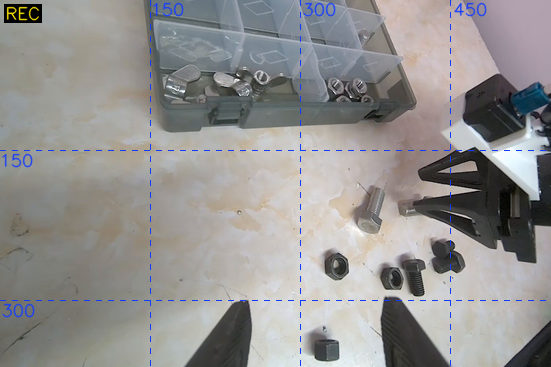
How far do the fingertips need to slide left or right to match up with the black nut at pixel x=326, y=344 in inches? Right 0.5in.
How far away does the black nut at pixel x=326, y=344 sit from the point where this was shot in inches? 8.8in.
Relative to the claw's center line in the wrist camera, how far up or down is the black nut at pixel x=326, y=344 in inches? Down 5.4in.
